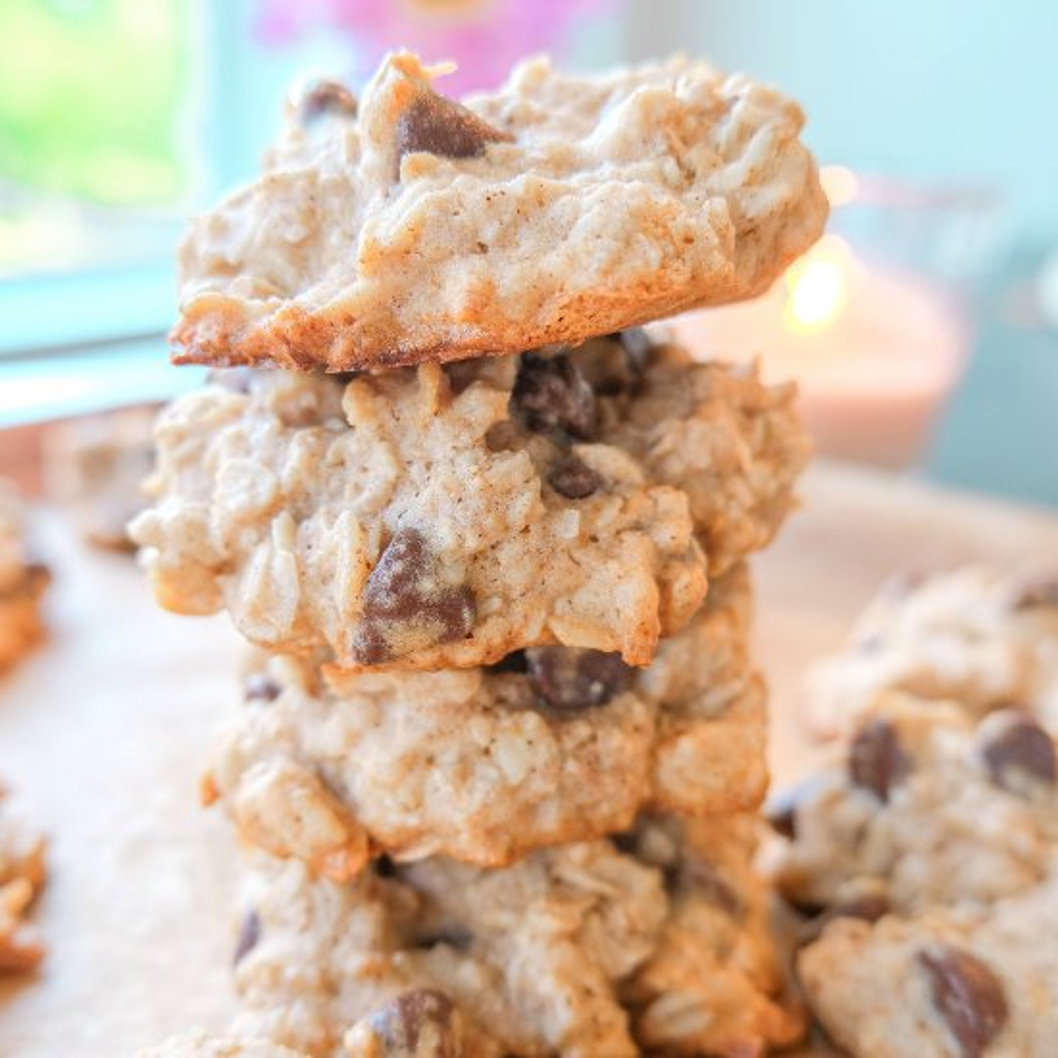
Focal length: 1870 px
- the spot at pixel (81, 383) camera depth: 0.361 metres
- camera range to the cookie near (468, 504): 0.168 metres
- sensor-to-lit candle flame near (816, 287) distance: 0.355 metres
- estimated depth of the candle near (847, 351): 0.374 metres
